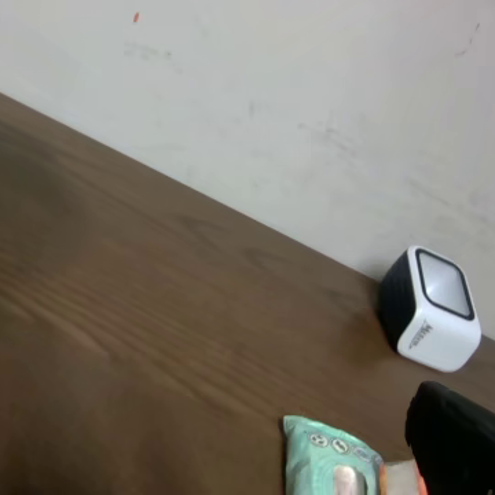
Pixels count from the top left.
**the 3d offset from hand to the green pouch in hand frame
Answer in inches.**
right 3.5 inches, down 7.1 inches, forward 4.8 inches

